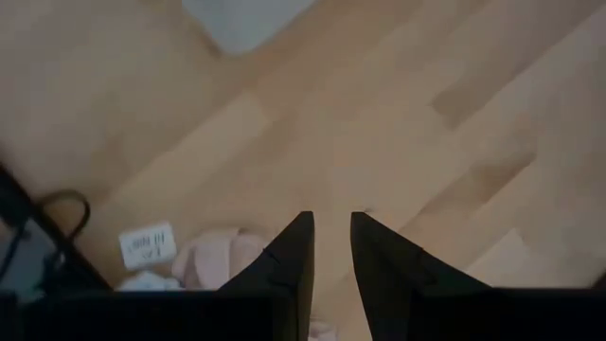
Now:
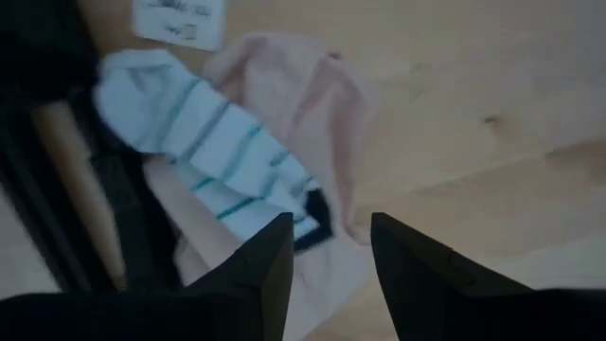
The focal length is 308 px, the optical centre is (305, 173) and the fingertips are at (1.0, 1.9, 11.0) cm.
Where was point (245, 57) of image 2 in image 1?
[192, 252]
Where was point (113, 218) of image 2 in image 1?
out of view
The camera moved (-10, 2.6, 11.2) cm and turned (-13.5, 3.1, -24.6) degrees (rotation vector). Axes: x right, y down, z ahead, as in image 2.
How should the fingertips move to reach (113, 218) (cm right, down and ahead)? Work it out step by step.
Match in image 1: out of view, so can't triangulate
Depth ≈ 18.5 cm
Right of the camera ≈ -11.7 cm
Down from the camera ≈ 2.7 cm
From the fingertips = (right, down, depth) − fingertips = (-11.7, 2.7, 18.5) − (1.0, 1.9, 11.0) = (-12.7, 0.8, 7.5) cm
Is that point where the fingertips would close? no
